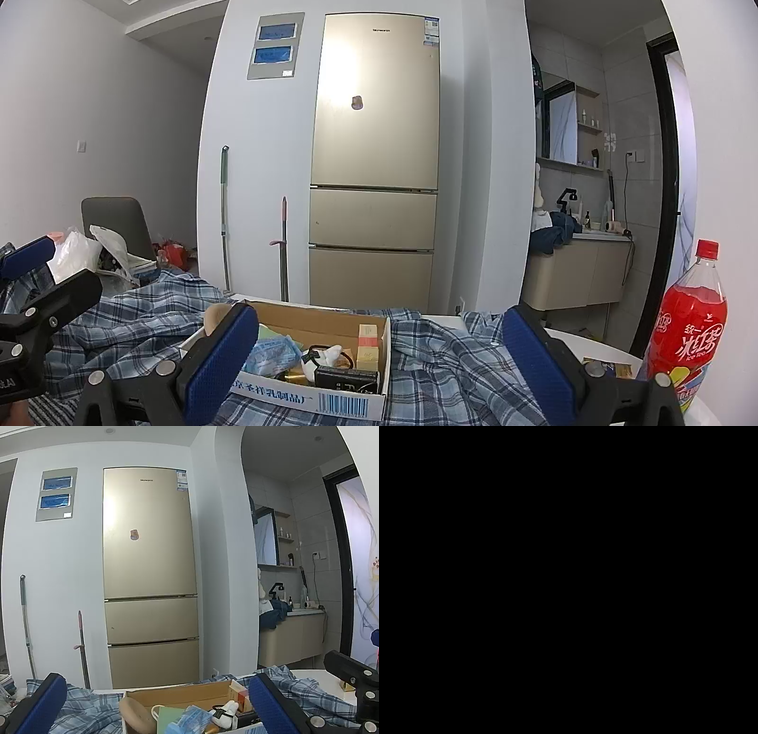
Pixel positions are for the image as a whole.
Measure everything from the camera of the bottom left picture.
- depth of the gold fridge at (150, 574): 118 centimetres.
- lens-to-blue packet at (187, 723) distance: 26 centimetres.
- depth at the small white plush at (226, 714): 29 centimetres.
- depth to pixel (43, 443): 142 centimetres.
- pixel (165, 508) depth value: 125 centimetres.
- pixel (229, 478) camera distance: 152 centimetres.
